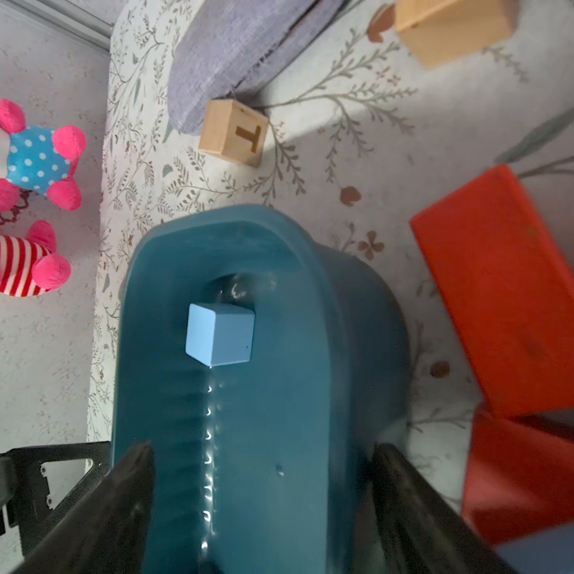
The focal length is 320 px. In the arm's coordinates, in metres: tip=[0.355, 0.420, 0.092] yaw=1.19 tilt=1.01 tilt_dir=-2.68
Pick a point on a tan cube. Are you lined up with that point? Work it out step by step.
Tan cube: pixel (233, 136)
Where the gripper would land if it went straight down: (385, 422)
Gap right in the picture ≈ -0.074 m
Gap up in the picture ≈ 0.144 m
Picture right, in the arm's axes = (cos(yaw), sin(yaw)) = (cos(1.19), sin(1.19)) = (0.372, 0.928)
Picture up, in the arm's axes = (-sin(yaw), cos(yaw)) = (-0.928, 0.372)
Move = gap right · picture right + gap up · picture up = -0.074 · (0.372, 0.928) + 0.144 · (-0.928, 0.372) = (-0.161, -0.015) m
New position = tip + move = (0.355, 0.420) + (-0.161, -0.015) = (0.194, 0.405) m
Length of the move = √((-0.161)² + (-0.015)²) = 0.162 m
Lined up (within 0.02 m)? 0.162 ≥ 0.02, so no
